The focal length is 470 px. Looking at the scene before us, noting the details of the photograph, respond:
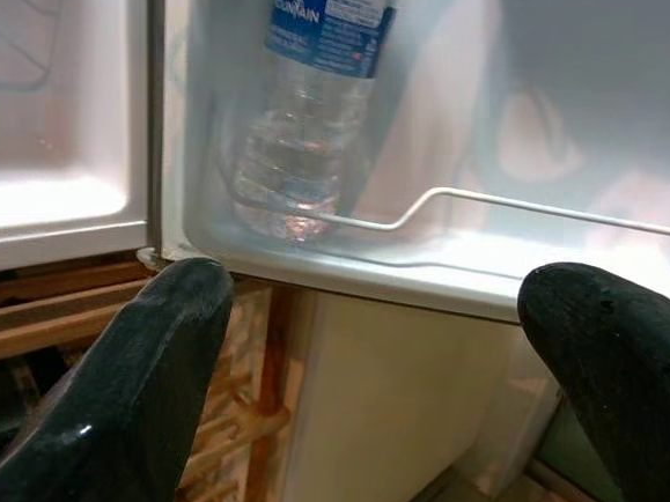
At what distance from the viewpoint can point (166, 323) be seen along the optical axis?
0.069m

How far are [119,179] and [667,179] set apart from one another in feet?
1.102

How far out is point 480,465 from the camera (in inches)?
37.94

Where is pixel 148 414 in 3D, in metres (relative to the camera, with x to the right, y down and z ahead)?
(-0.024, 0.021, 0.062)

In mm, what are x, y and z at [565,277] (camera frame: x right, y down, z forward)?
(44, 5, 89)

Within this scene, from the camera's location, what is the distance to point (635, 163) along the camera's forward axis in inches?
10.18

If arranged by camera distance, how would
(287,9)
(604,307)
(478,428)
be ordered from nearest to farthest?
(604,307) < (287,9) < (478,428)

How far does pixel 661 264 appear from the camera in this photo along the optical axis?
258mm

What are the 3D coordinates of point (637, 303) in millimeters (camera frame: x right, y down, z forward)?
(49, 9, 75)

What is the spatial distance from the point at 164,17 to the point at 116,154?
0.318 ft

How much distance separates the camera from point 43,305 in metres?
0.295

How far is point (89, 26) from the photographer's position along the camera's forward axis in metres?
0.342

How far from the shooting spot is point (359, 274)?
0.960ft

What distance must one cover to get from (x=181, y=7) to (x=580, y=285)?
255mm

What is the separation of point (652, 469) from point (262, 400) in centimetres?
48.8

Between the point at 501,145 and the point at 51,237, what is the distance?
0.911ft

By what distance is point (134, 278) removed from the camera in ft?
1.103

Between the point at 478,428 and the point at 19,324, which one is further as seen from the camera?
the point at 478,428

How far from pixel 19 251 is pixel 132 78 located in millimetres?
125

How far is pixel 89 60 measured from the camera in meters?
0.327

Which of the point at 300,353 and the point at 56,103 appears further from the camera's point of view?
the point at 300,353

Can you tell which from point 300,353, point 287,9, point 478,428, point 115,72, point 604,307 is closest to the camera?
point 604,307

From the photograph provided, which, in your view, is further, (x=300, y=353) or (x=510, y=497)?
(x=510, y=497)
